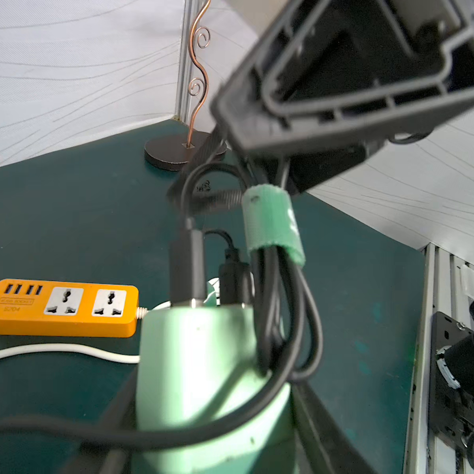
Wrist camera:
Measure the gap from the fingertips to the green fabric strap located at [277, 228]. About 58 millimeters straight-line.
